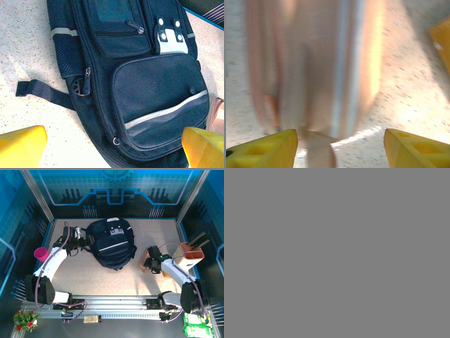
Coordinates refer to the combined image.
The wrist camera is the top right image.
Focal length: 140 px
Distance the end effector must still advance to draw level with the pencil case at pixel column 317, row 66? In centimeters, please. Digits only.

6.7

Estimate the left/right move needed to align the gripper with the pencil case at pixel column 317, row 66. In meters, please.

left 0.024

